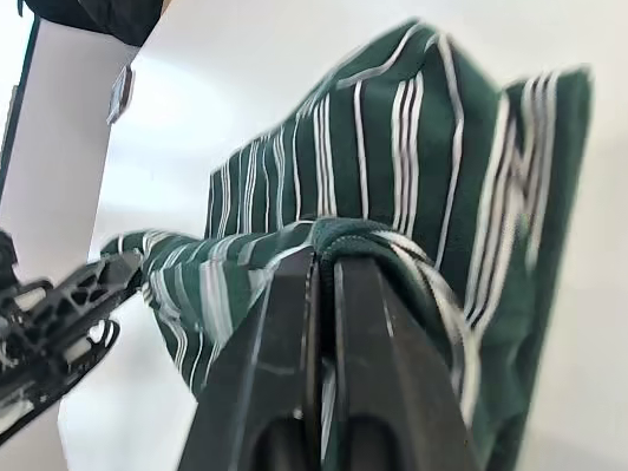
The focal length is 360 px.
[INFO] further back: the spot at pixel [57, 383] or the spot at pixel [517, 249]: The spot at pixel [57, 383].
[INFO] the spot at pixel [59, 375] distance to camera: 196 mm.
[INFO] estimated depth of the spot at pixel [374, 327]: 62 mm.
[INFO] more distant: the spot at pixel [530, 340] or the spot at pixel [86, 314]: The spot at pixel [86, 314].
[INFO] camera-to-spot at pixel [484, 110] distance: 109 mm.
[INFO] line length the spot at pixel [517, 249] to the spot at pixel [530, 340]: 28 mm.
